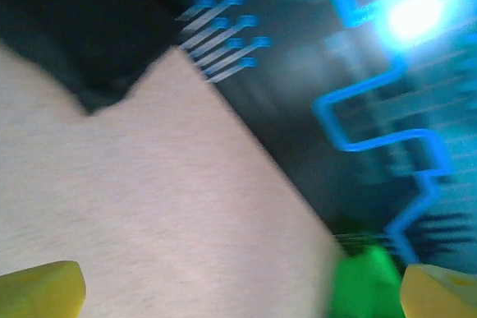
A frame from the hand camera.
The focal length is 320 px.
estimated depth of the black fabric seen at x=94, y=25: 36.4 centimeters
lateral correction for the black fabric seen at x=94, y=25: Left
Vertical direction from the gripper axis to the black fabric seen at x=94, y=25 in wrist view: Up
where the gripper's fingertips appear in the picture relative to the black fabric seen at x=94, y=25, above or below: Below
